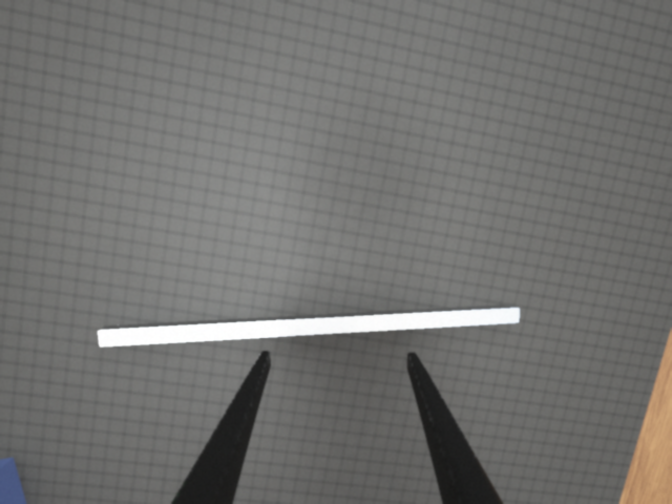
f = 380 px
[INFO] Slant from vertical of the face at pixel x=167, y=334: 90 degrees
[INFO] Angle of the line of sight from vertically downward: 9 degrees
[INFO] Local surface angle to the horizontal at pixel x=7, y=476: 90 degrees
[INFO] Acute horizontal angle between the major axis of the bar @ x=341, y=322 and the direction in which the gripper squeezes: 2 degrees
